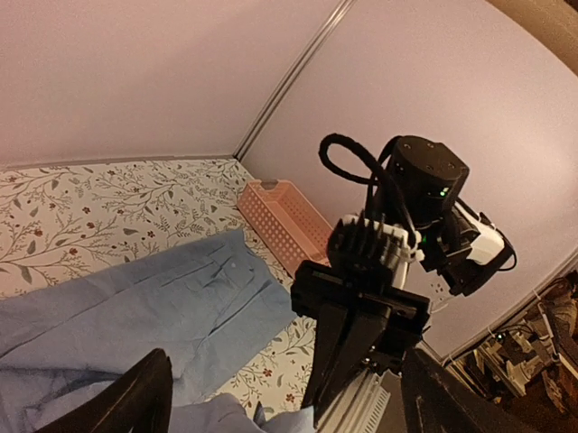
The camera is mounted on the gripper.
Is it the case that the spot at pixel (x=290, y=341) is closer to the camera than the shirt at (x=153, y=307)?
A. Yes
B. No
B
